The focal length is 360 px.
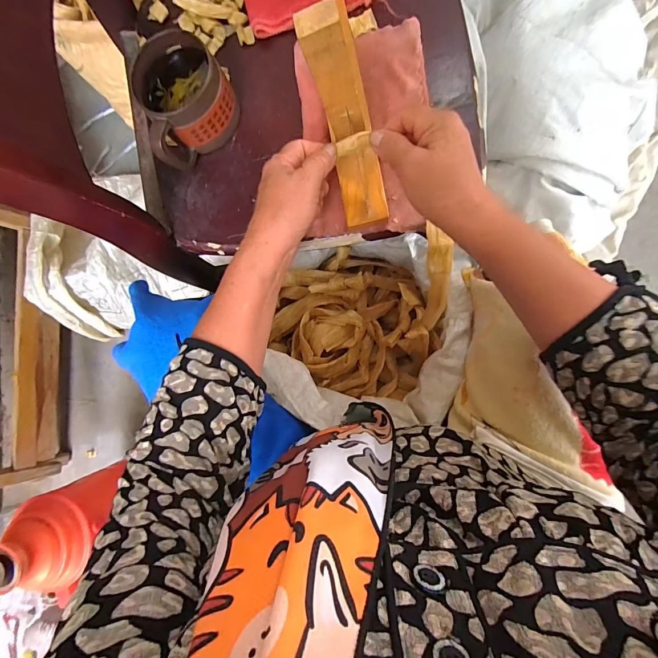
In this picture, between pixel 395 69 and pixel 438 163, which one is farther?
pixel 395 69

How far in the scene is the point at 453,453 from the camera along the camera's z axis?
0.31 m

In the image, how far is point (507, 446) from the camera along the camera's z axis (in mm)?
351

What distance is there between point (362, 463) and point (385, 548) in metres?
0.07

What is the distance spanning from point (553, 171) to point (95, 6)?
65.8 centimetres

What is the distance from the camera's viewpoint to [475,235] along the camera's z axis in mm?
276

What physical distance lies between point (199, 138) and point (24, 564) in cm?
64.9

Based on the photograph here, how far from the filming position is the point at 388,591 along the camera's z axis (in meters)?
0.17

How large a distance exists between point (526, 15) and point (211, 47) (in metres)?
0.45

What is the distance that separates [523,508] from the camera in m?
0.20

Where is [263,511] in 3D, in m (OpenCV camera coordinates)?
(-0.038, 0.106, 0.211)

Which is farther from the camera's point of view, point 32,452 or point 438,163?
point 32,452

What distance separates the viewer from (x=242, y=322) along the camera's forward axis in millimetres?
293

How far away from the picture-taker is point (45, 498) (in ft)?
2.08

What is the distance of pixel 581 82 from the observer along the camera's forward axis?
0.49 meters

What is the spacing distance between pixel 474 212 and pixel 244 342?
203mm

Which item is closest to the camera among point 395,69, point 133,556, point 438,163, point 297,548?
point 297,548

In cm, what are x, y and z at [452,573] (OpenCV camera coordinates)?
(6.1, 12.0, 17.9)

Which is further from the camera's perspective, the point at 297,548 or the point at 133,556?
the point at 133,556

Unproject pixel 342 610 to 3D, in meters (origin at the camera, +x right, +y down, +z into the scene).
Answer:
(0.006, 0.116, 0.150)

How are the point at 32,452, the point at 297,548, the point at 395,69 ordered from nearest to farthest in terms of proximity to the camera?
the point at 297,548, the point at 395,69, the point at 32,452

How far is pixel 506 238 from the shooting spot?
0.27 m

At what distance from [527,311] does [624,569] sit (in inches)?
6.81
